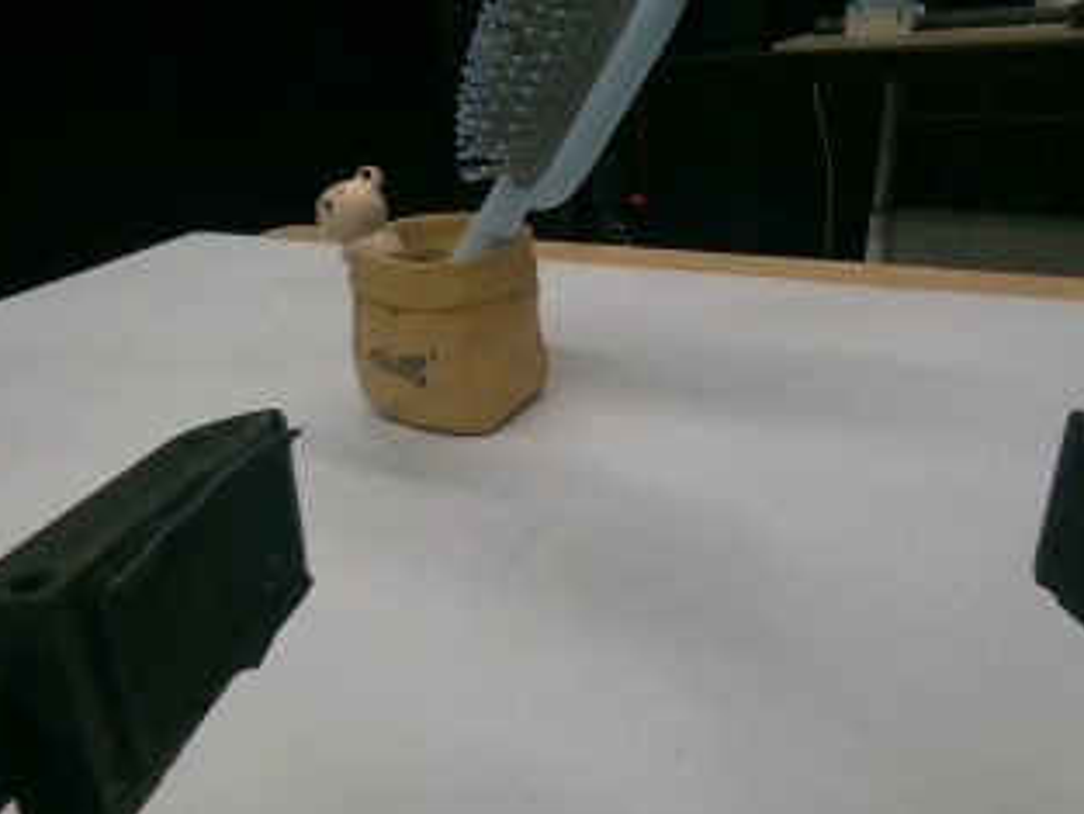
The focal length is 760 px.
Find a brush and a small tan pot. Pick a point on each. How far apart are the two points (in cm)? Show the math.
Brush: pixel (562, 53), depth ≈ 21.9 cm
Small tan pot: pixel (451, 355), depth ≈ 30.0 cm
Gap in the image plane ≈ 9.5 cm
Depth gap = 30.0 − 21.9 = 8.1 cm
Distance = √(gap in the image plane² + depth gap²) = √(9.5² + 8.1²) = 12.5 cm
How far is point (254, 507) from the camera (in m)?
0.08
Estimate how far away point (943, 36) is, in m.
1.08
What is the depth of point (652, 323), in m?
0.41
